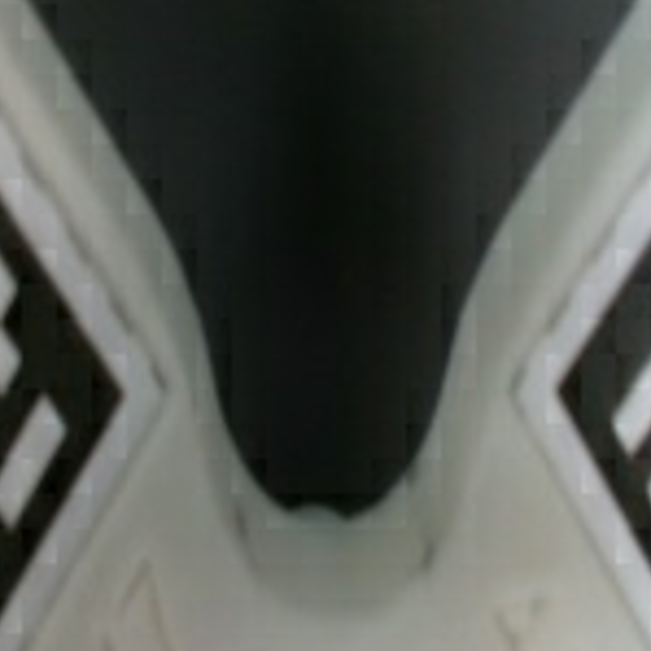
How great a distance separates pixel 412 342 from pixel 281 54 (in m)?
0.033

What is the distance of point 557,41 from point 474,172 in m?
0.016

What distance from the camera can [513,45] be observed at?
0.106 m

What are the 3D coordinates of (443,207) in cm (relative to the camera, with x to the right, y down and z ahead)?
(1.8, -1.0, 10.9)

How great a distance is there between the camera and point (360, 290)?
11.0 cm

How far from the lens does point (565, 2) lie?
4.17 inches

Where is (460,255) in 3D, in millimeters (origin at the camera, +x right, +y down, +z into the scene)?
(21, -6, 110)

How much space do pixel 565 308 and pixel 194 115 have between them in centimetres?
6.0

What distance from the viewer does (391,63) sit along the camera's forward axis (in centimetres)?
10.5

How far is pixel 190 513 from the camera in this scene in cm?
6.4

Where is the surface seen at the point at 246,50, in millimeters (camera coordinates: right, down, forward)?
(-12, -23, 104)

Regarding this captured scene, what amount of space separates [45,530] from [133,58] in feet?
0.169

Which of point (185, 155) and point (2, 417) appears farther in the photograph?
point (185, 155)

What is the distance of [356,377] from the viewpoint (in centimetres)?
11.2

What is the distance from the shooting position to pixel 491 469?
0.215 feet

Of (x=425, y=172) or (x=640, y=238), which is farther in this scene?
(x=425, y=172)

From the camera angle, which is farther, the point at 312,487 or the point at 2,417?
the point at 312,487

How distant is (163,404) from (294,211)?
1.89 inches

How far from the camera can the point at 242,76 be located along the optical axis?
0.104 metres

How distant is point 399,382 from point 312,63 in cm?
3.2

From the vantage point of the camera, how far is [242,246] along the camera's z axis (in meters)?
0.107
